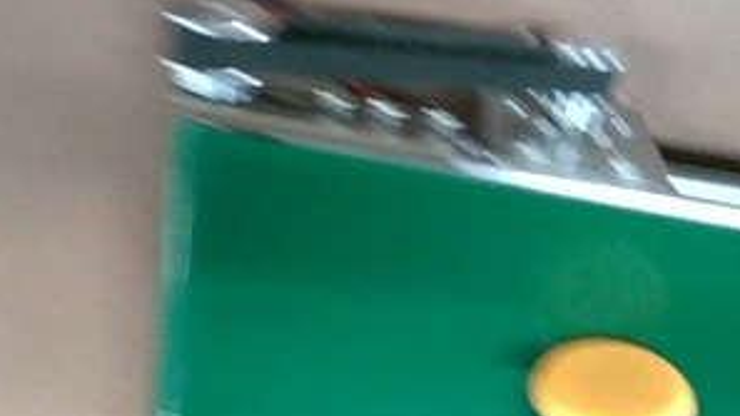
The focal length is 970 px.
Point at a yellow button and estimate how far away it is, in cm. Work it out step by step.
Location: (601, 389)
Opposite edges: (529, 396), (693, 396)
Apparent size = 693 − 529 = 164 px
Physical size ≈ 4.3 cm
Depth = focal length × physical size / apparent size = 970 × 4.3 / 164 = 25.4 cm
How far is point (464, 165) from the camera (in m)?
0.253
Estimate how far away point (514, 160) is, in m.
0.254
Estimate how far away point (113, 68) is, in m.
0.334
